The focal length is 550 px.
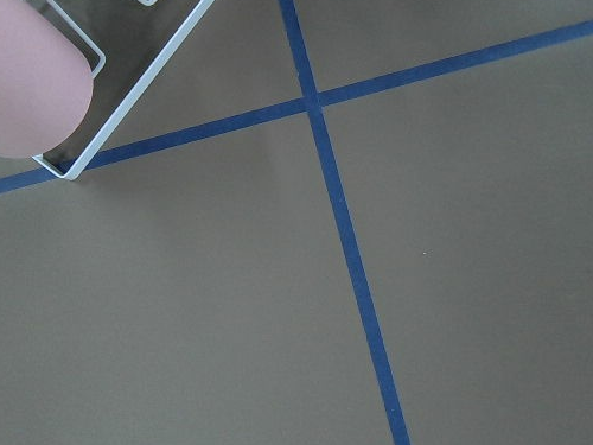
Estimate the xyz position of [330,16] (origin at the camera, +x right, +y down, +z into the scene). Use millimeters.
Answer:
(23, -139, 366)

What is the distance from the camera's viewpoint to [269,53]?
368mm

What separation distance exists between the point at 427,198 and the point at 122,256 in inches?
8.07

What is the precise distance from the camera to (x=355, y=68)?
365 mm

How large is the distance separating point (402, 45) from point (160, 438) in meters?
0.303

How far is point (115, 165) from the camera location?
0.370 metres

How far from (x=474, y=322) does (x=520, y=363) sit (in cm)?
3.8

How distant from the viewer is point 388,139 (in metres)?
0.362

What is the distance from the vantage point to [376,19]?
36.5 cm

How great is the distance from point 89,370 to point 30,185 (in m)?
0.131

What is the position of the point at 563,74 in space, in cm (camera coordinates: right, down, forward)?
(17.4, -9.7, 35.8)

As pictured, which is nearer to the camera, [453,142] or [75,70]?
[75,70]

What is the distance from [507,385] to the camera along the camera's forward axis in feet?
1.160

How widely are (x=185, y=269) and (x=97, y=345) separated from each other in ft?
0.252

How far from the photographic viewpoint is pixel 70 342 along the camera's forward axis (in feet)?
1.207

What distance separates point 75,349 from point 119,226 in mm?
86

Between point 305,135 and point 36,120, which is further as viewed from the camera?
point 305,135

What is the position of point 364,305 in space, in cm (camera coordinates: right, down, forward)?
(4.4, 5.4, 36.0)

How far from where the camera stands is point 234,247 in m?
0.365

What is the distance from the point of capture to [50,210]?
0.371m
